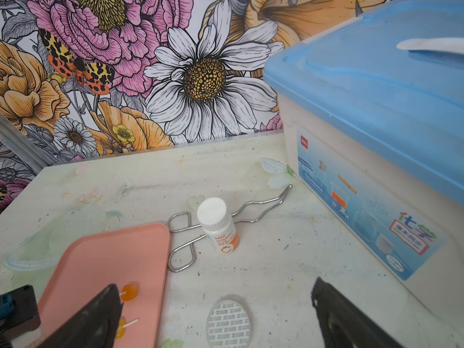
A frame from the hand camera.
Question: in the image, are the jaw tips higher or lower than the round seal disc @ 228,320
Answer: The jaw tips are higher in the image.

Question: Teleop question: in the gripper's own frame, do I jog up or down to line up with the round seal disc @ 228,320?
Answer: Move the gripper down.

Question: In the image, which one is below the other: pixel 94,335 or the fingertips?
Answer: In the image, pixel 94,335 is below the fingertips.

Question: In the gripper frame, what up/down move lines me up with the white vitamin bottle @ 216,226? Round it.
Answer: Go 8 centimeters down.

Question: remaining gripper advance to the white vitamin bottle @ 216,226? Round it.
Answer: Approximately 14 centimeters.

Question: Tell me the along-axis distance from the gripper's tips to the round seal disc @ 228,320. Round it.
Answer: 9 centimeters forward.

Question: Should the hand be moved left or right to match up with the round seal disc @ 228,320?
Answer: Right for the round seal disc @ 228,320.

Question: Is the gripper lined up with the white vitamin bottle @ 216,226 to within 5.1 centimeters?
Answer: No

